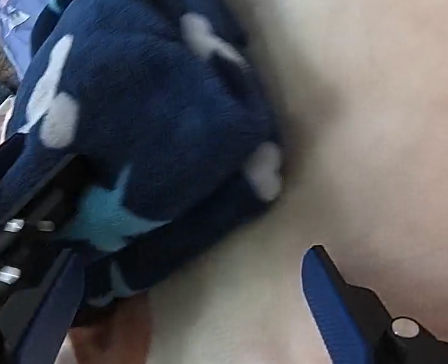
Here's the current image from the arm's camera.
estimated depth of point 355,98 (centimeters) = 13
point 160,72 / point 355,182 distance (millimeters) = 93
